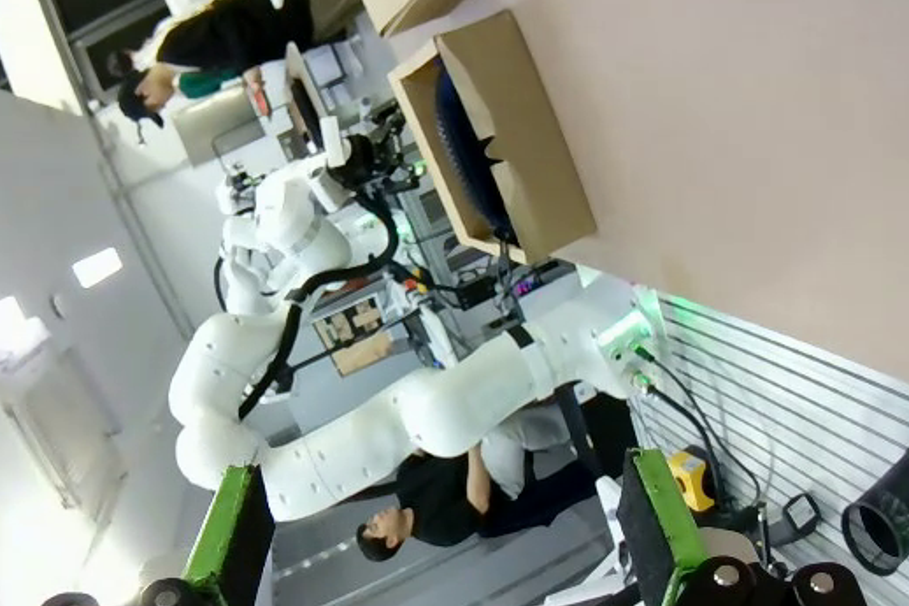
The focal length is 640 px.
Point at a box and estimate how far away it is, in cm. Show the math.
Location: (485, 53)
Edge pixels: (445, 34), (541, 258)
Apparent size = √((541 - 445)² + (258 - 34)²) = 244 px
Physical size ≈ 23.7 cm
Distance = focal length · physical size / apparent size = 640 · 23.7 / 244 = 62.2 cm
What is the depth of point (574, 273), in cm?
263.6
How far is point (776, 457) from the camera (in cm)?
71.9
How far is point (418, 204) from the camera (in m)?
2.406
